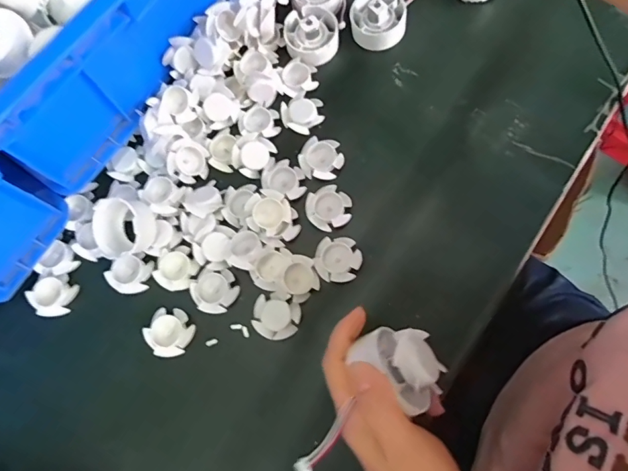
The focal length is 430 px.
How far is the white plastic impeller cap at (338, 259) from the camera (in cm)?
38.4
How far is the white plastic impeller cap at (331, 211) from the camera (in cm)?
39.7
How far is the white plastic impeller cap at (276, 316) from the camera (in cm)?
38.1
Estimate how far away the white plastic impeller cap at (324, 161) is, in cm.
41.0
